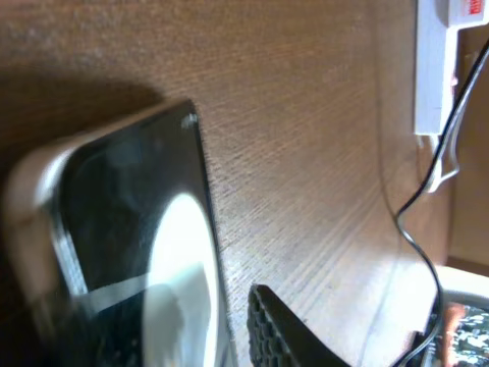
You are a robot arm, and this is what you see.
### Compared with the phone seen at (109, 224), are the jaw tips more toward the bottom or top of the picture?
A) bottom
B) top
A

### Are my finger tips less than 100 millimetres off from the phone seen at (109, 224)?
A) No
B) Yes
B

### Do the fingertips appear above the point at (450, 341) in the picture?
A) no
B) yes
B

